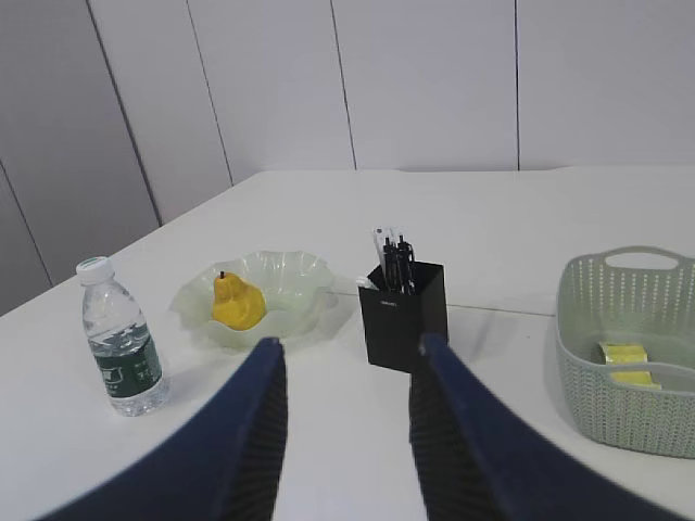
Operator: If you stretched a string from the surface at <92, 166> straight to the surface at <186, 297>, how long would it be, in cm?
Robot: The direct distance between the surface at <92, 166> and the surface at <186, 297> works out to 107.5 centimetres.
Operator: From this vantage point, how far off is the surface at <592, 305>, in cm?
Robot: Measured from the camera, the surface at <592, 305> is 60.0 centimetres away.
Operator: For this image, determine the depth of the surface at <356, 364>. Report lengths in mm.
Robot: Along the camera's viewing axis, the surface at <356, 364> is 619 millimetres out.
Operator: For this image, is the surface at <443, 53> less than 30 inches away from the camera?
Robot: No.
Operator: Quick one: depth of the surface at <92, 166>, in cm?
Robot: In camera coordinates, the surface at <92, 166> has a depth of 160.7 centimetres.
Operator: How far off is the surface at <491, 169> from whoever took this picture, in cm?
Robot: The camera sees the surface at <491, 169> at a depth of 122.4 centimetres.
